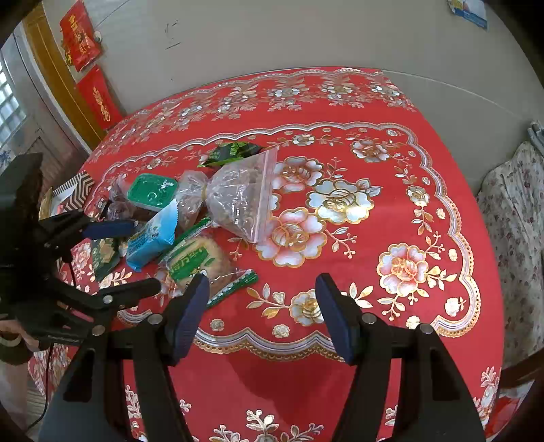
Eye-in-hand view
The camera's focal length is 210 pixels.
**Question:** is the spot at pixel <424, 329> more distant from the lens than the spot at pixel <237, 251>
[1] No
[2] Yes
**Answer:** 1

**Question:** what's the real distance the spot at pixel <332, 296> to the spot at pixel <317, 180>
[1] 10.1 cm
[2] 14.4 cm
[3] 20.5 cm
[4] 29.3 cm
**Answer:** 2

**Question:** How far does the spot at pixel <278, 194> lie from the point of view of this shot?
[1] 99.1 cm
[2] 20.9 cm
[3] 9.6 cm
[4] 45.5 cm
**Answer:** 2

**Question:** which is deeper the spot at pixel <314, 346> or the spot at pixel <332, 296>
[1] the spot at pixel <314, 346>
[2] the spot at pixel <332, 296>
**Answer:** 1

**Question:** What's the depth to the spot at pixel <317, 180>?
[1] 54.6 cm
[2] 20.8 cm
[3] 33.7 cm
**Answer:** 2

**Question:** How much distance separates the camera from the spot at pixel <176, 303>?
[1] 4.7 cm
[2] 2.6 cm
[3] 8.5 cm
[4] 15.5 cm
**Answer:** 3

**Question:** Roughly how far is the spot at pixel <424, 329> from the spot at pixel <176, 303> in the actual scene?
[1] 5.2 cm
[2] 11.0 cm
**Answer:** 2

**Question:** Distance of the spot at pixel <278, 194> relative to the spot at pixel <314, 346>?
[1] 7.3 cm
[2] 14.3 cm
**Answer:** 2

